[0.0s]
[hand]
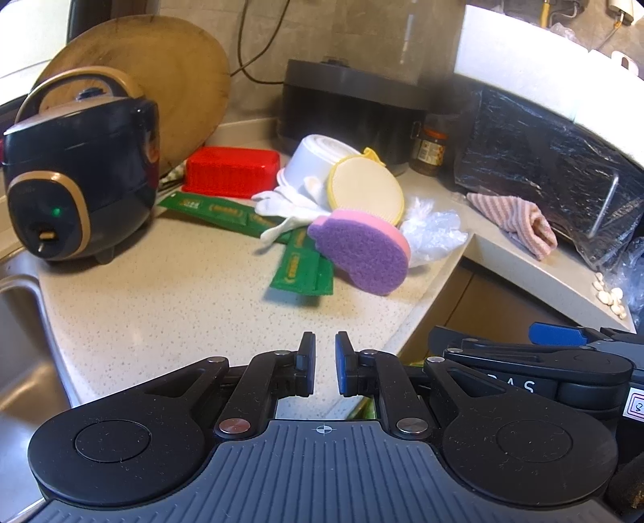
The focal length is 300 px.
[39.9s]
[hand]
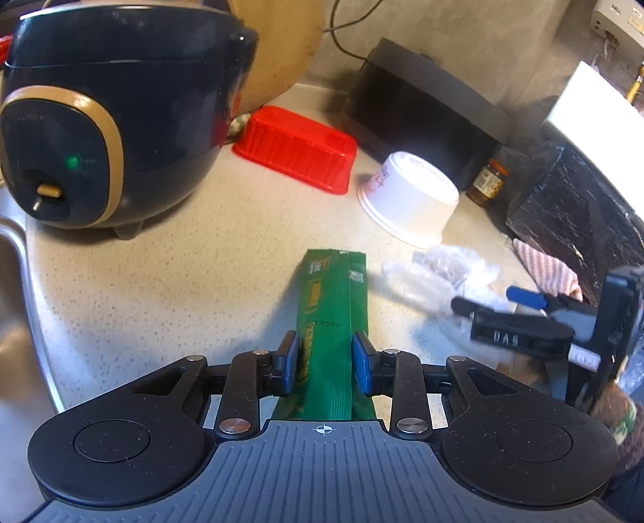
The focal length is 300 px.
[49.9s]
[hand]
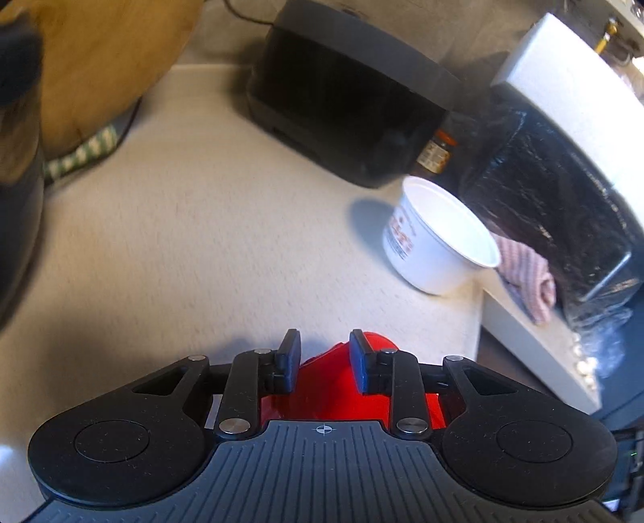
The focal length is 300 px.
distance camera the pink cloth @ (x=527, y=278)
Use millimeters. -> Looking through the camera, the pink cloth @ (x=527, y=278) is about 412mm away.
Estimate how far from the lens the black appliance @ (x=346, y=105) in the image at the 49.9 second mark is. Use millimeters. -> The black appliance @ (x=346, y=105) in the image at the 49.9 second mark sits 361mm from the camera.
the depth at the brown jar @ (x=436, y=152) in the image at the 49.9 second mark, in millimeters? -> In camera coordinates, the brown jar @ (x=436, y=152) in the image at the 49.9 second mark has a depth of 537mm.
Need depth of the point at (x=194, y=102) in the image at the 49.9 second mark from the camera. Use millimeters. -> From the look of it, the point at (x=194, y=102) in the image at the 49.9 second mark is 424mm from the camera.
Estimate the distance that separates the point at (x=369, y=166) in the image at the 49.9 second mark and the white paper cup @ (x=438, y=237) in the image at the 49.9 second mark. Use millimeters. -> The point at (x=369, y=166) in the image at the 49.9 second mark and the white paper cup @ (x=438, y=237) in the image at the 49.9 second mark sit about 191mm from each other.
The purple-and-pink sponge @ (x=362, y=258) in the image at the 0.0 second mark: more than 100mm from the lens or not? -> Yes
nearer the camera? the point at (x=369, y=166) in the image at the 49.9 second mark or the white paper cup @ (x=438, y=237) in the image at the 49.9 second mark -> Between the white paper cup @ (x=438, y=237) in the image at the 49.9 second mark and the point at (x=369, y=166) in the image at the 49.9 second mark, the nearer to the camera turns out to be the white paper cup @ (x=438, y=237) in the image at the 49.9 second mark.
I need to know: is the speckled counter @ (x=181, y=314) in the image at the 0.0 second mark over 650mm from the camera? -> No
